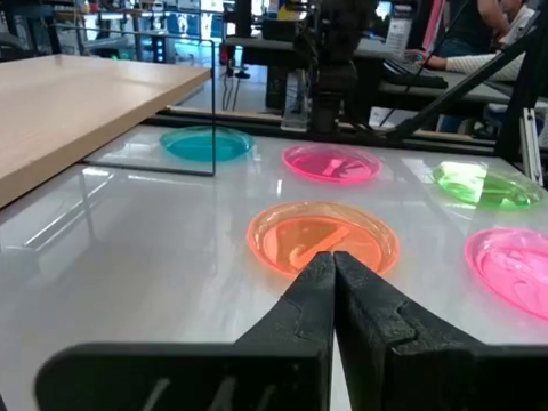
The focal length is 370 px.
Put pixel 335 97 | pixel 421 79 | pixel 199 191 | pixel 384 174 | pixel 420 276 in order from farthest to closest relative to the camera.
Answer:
pixel 421 79, pixel 335 97, pixel 384 174, pixel 199 191, pixel 420 276

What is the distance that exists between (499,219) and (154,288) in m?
0.435

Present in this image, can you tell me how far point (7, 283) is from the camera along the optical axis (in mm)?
330

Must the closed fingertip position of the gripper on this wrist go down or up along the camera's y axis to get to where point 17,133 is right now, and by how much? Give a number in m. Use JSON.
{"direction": "up", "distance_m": 0.064}

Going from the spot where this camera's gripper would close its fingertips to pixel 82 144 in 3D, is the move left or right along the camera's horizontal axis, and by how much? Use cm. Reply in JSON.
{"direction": "left", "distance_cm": 13.1}

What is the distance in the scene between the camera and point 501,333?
0.981 feet

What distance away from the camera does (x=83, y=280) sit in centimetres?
33.9

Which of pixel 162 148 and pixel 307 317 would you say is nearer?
pixel 307 317

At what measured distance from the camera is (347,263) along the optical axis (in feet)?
0.308

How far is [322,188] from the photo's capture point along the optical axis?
533 mm

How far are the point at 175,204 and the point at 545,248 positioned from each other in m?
0.444

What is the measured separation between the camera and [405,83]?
3.253 feet

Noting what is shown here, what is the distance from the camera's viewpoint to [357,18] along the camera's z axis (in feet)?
1.754

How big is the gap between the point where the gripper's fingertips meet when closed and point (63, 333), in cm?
26.0

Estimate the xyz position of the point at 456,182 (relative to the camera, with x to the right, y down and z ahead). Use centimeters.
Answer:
(29.5, -3.8, 57.9)

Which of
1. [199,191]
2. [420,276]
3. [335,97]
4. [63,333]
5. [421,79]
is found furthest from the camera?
[421,79]

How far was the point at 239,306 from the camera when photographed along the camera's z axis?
12.56 inches

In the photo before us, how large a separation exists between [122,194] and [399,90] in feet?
2.586

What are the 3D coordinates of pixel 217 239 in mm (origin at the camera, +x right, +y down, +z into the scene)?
(-61, 37, 406)

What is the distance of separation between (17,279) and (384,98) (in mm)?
923

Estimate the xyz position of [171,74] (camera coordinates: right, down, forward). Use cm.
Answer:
(-11.5, -14.8, 42.5)

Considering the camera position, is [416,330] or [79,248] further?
[79,248]

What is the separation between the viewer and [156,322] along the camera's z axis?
0.980 ft

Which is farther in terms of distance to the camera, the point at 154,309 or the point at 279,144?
the point at 279,144

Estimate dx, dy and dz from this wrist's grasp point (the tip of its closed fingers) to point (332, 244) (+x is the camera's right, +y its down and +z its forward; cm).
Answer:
(4.8, 2.3, 29.5)

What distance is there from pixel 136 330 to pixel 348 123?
0.613 m

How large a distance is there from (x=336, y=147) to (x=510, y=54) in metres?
0.345
